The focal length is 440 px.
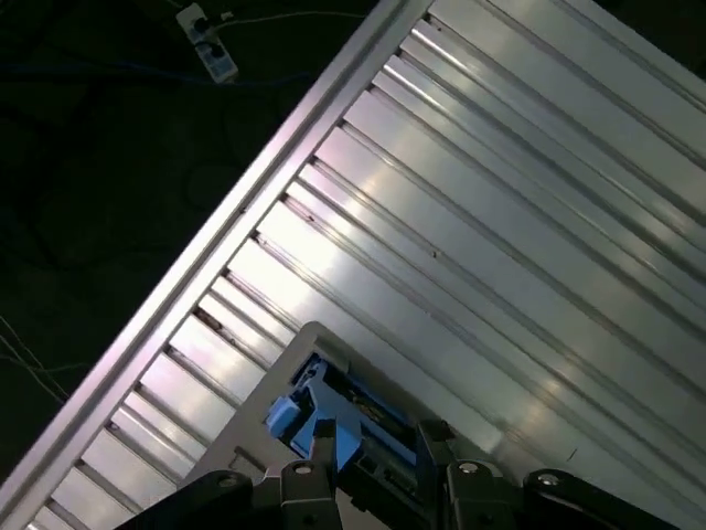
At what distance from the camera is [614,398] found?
0.36m

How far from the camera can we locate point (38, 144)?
1.22 m

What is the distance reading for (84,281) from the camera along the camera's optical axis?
3.946 ft

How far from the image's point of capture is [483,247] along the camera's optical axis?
14.33 inches

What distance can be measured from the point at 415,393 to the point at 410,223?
14.0 cm

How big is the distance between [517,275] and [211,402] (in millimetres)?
275

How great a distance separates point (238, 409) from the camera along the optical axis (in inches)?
13.88

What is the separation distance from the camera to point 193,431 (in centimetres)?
36.1

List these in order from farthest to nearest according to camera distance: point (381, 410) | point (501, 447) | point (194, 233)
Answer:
point (194, 233), point (501, 447), point (381, 410)

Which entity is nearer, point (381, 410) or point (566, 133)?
point (381, 410)

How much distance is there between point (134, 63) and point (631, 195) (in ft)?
4.25

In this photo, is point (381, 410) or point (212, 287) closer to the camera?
point (381, 410)

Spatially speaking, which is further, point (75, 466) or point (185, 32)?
point (185, 32)

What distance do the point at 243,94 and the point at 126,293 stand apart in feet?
2.10

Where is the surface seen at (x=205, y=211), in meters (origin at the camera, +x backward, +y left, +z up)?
(-1.209, 0.402, 0.166)

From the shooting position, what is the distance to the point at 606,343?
0.36 meters

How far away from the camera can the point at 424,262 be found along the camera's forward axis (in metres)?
0.36

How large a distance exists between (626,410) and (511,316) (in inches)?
4.75

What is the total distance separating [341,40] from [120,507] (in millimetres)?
1221

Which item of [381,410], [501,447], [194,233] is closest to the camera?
[381,410]

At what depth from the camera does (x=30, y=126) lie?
1.22 metres

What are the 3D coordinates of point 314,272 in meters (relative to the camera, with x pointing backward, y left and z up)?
(-0.366, 0.030, -0.001)

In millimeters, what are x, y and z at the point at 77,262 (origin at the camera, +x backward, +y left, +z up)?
(-1204, 760, 26)
